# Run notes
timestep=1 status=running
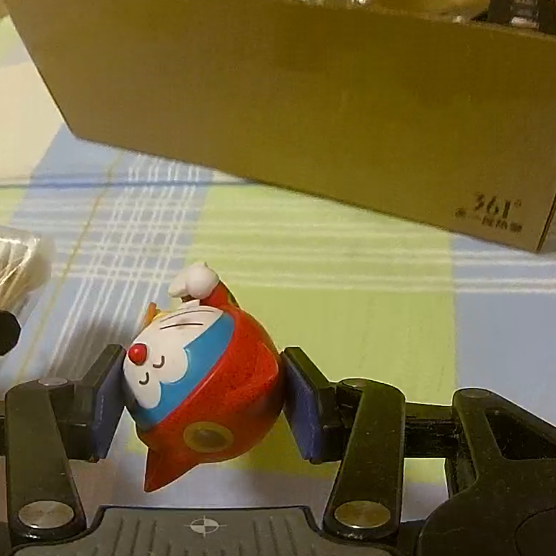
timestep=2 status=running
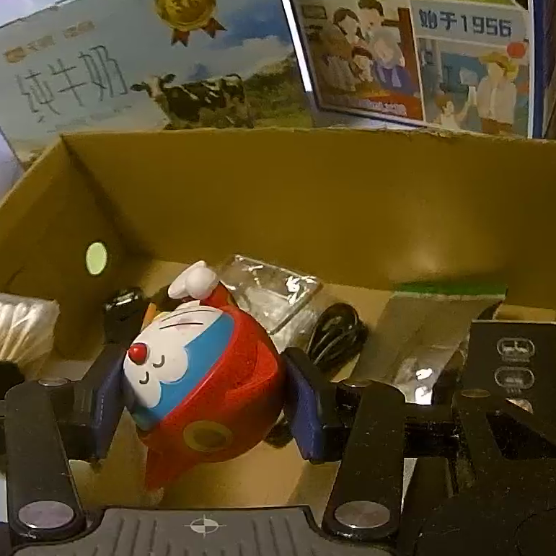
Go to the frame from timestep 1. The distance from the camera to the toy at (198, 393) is 115mm.
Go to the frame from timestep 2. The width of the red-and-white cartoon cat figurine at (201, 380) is 37mm.
